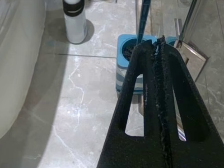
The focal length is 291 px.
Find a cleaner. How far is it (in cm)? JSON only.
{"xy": [73, 4], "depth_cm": 75.8}
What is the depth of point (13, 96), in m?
0.698
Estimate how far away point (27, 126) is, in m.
0.743
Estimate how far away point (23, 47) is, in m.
0.721
